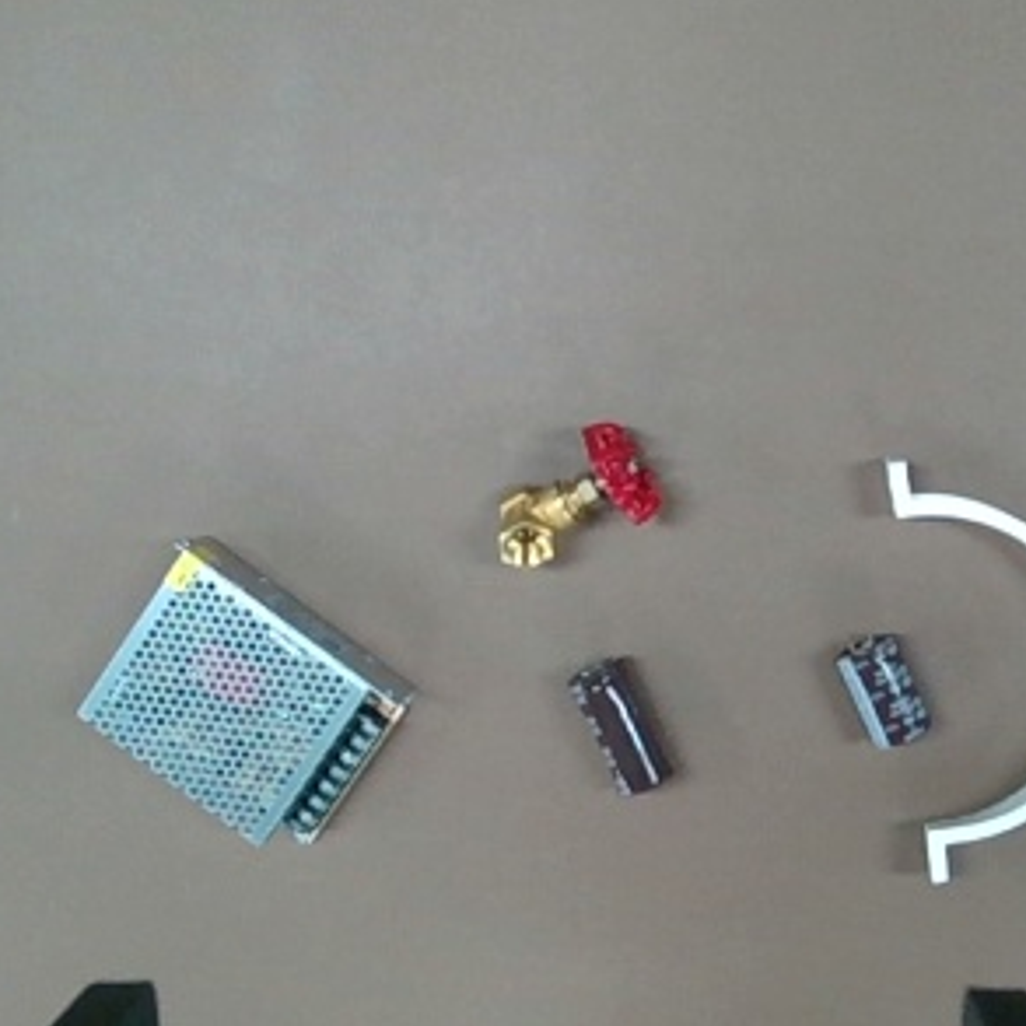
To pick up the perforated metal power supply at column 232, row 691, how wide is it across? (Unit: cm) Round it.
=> roughly 13 centimeters
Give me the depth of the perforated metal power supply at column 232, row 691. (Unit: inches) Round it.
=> roughly 25 inches
